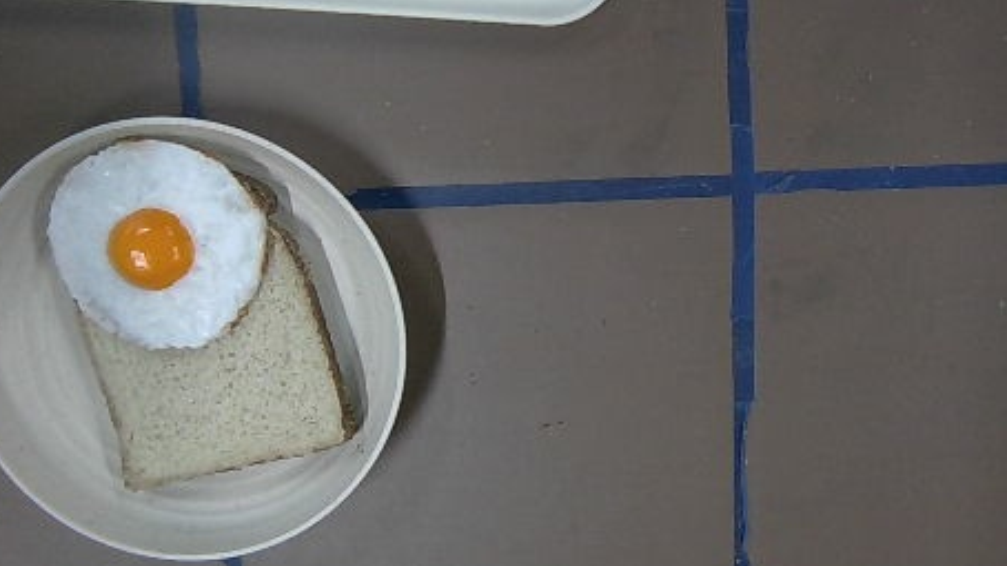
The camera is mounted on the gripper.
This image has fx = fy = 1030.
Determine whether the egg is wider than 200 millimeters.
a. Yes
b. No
b. No

